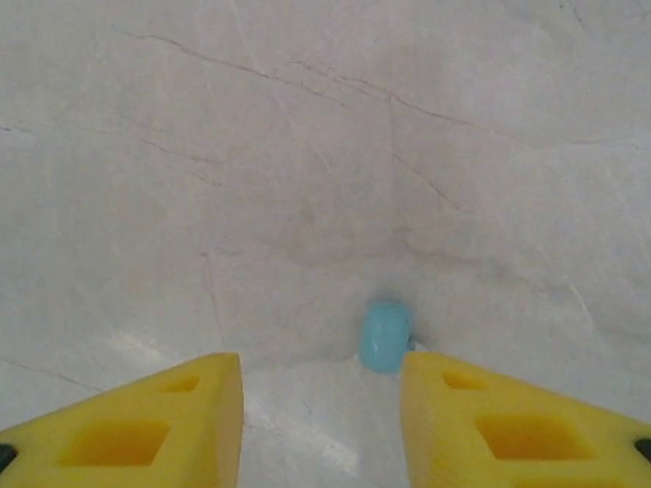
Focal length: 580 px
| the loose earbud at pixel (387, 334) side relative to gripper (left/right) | Right. |
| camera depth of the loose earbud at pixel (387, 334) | 7 inches. |
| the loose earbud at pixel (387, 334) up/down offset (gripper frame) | Down 2 inches. |
